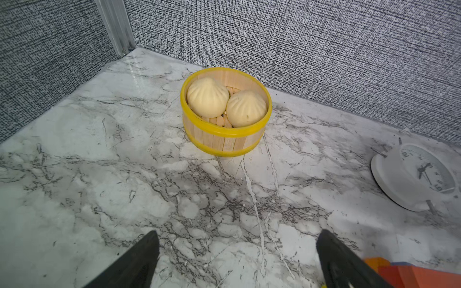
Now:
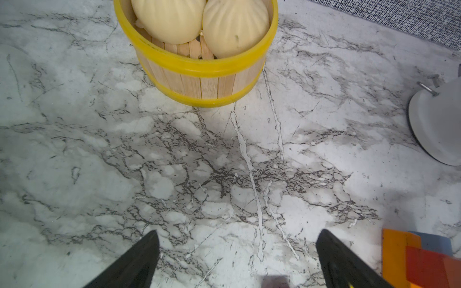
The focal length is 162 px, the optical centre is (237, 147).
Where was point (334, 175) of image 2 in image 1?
[319, 211]
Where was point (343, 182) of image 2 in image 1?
[327, 217]
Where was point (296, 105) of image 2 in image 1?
[287, 159]
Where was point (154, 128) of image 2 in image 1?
[188, 168]
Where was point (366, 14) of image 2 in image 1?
[333, 104]
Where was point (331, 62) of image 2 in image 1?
[311, 132]
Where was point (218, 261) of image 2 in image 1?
[228, 272]
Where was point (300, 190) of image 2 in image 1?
[292, 221]
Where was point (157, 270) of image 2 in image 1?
[181, 275]
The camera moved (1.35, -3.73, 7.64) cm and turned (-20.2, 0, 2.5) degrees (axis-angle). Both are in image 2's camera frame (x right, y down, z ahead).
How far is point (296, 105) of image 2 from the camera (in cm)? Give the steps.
Match in image 1: (287, 159)
Lens distortion: small
Without the rotation = (287, 159) rotated by (20.2, 0, -2.5) degrees = (288, 98)
Parallax in x = 288 − 296 = -8 px, too small to triangulate
Depth ≈ 22.0 cm
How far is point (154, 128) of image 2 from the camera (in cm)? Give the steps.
Match in image 1: (188, 168)
Lens distortion: small
Without the rotation = (188, 168) rotated by (20.2, 0, -2.5) degrees = (187, 112)
Parallax in x = 187 − 154 = 33 px
Pixels from centre = 187 − 237 = -50 px
Depth = (focal length × move right − pixels from centre × move ahead) / parallax = (162 × 1.35 − (-50) × 7.64) / 33 = (218.7 − (-382)) / 33 = 600.7 / 33 = 18.2 cm
